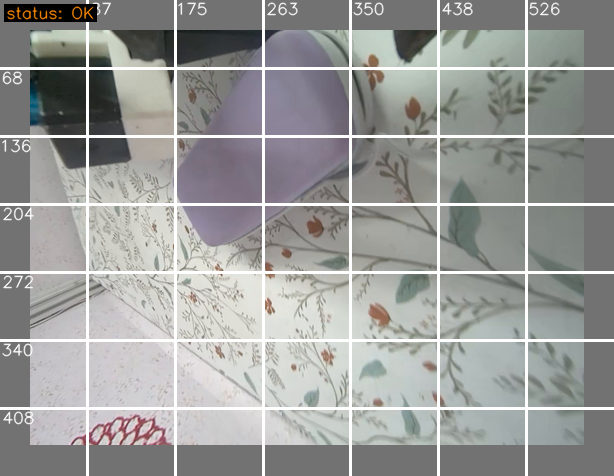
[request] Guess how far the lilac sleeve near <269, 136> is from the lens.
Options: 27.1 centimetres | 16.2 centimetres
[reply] 16.2 centimetres
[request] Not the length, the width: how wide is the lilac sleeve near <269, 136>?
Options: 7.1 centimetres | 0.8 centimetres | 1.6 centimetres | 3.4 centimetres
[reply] 7.1 centimetres
